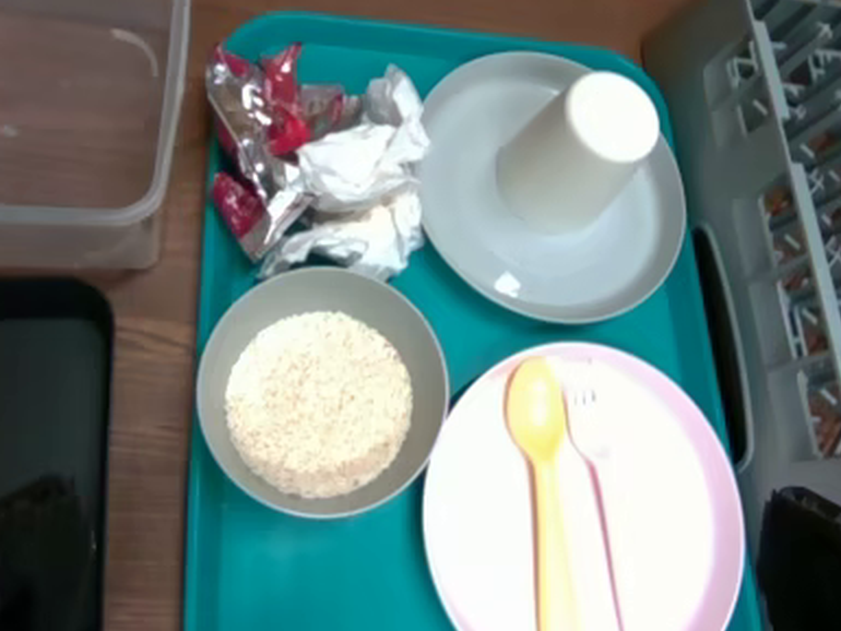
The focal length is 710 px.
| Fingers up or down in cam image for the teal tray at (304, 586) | down |
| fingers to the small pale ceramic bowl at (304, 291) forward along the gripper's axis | 0.26 m |
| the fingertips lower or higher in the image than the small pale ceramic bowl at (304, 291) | lower |
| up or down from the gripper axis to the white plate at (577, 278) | down |
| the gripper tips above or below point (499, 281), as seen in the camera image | below |
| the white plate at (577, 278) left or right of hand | right |
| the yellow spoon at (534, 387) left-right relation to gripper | right |
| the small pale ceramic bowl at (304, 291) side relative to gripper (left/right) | left |
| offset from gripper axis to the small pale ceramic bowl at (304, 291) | left by 0.06 m, down by 0.10 m |
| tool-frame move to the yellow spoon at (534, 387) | right by 0.06 m, down by 0.17 m, forward by 0.26 m |
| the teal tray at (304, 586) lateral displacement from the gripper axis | left by 0.06 m |
